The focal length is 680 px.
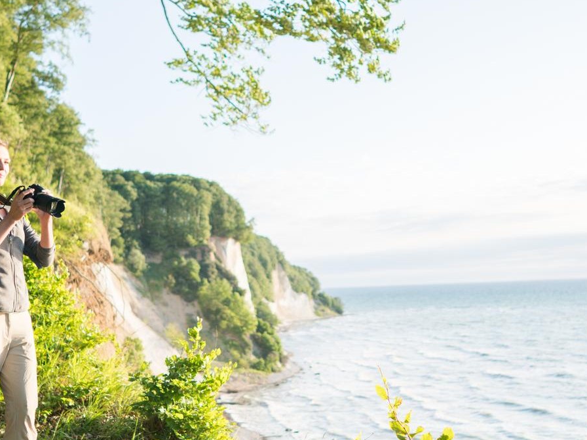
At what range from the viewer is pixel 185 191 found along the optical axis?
71022 millimetres

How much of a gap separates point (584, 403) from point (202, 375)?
3311 centimetres

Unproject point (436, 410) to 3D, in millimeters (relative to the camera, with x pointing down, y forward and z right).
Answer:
(8982, 31774, 6726)

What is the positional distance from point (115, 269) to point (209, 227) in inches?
1331

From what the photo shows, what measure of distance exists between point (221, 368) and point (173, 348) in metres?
33.2

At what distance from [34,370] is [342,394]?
3646cm

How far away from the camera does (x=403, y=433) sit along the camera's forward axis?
163cm

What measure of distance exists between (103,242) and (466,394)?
29516mm

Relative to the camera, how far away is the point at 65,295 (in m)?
5.32

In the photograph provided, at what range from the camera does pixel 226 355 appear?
165 ft

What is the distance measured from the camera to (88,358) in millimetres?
5168

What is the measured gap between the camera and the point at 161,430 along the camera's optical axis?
4.56 m

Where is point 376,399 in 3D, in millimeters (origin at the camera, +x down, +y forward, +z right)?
(9423, 35569, 4351)

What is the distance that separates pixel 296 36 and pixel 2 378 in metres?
6.96

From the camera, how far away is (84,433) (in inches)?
177

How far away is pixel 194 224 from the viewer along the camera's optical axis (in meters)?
69.7

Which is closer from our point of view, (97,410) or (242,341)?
(97,410)

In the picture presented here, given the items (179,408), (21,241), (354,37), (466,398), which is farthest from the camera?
(466,398)

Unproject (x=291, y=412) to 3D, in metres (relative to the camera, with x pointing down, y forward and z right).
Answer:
(9.70, 34.16, -0.12)

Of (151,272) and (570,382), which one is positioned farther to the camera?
(151,272)

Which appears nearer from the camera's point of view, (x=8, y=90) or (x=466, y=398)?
(x=8, y=90)

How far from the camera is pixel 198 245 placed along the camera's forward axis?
6987 centimetres

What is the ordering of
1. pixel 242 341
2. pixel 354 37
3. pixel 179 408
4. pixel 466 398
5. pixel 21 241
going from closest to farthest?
pixel 21 241 → pixel 179 408 → pixel 354 37 → pixel 466 398 → pixel 242 341
